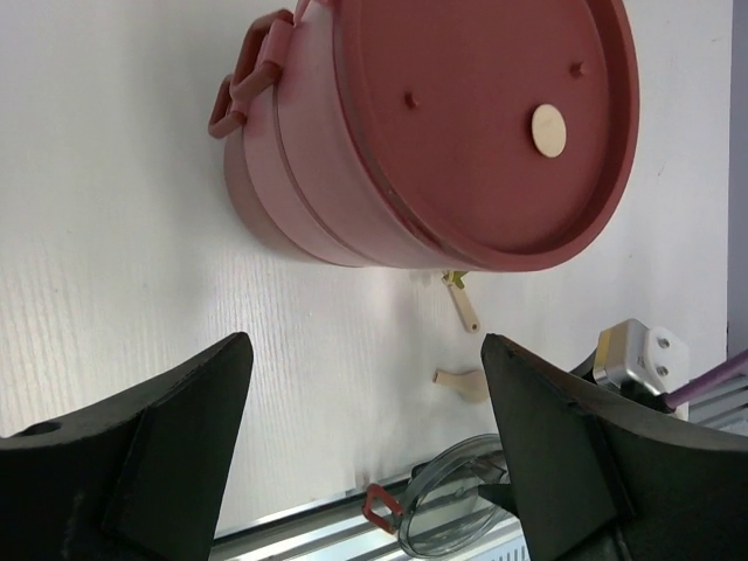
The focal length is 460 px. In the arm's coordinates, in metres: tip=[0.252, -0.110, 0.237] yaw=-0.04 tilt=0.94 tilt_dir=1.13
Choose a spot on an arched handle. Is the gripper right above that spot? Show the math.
Arched handle: pixel (375, 491)
Where the gripper would land: (233, 300)
Offset right in the image ≈ 0.121 m
Offset up in the image ≈ -0.169 m
Image right, in the arm's axes = (cos(yaw), sin(yaw)) = (cos(-0.04), sin(-0.04)) = (0.999, -0.040)
Image up, in the arm's axes = (-sin(yaw), cos(yaw)) = (0.040, 0.999)
Move = offset right × image right + offset up × image up = 0.121 × (0.999, -0.040) + (-0.169) × (0.040, 0.999) = (0.114, -0.174) m
New position = tip + move = (0.252, -0.110) + (0.114, -0.174) = (0.366, -0.284) m
Length of the move = √(0.114² + (-0.174)²) = 0.208 m
Lined up (within 0.02 m)? 0.208 ≥ 0.02, so no
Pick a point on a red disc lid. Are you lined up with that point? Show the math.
Red disc lid: pixel (492, 110)
Where the gripper would land: (233, 300)
Offset right in the image ≈ 0.053 m
Offset up in the image ≈ 0.086 m
Image right, in the arm's axes = (cos(yaw), sin(yaw)) = (cos(-0.04), sin(-0.04)) = (0.999, -0.040)
Image up, in the arm's axes = (-sin(yaw), cos(yaw)) = (0.040, 0.999)
Move = offset right × image right + offset up × image up = 0.053 × (0.999, -0.040) + 0.086 × (0.040, 0.999) = (0.056, 0.084) m
New position = tip + move = (0.252, -0.110) + (0.056, 0.084) = (0.308, -0.026) m
Length of the move = √(0.056² + 0.084²) = 0.101 m
Lined up (within 0.02 m)? 0.101 ≥ 0.02, so no
